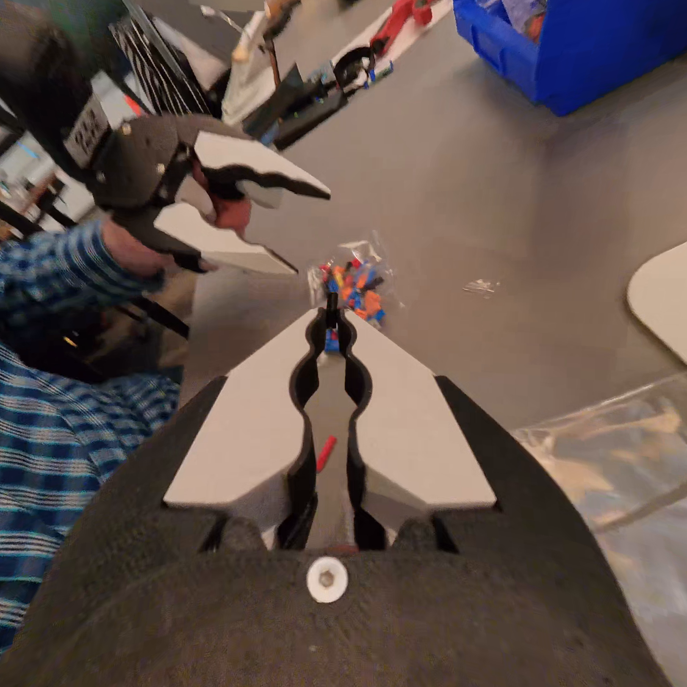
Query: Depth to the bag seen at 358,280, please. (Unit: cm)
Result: The depth is 28.6 cm.
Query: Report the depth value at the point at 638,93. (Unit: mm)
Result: About 253 mm.
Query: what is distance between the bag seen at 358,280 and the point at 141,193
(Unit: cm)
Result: It's about 16.8 cm.
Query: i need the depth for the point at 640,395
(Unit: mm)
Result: The depth is 163 mm.
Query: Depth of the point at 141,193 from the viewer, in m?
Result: Looks like 0.228 m.
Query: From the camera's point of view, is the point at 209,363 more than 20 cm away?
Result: yep
